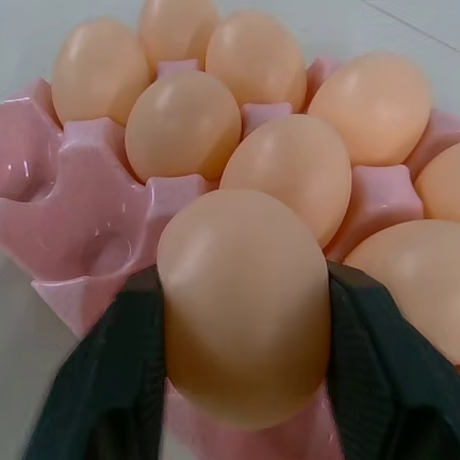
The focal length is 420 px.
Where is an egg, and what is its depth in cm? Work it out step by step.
Pixel: (376, 99)
Edges: (343, 66), (414, 147)
Size in the image = √((414 - 343)² + (147 - 66)²) = 108 px
True size ≈ 3.8 cm
Distance from the camera = focal length × true size / size in the image = 420 × 3.8 / 108 = 14.8 cm
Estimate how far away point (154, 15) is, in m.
0.176
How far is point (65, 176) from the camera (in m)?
0.144
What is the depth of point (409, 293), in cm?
10.4
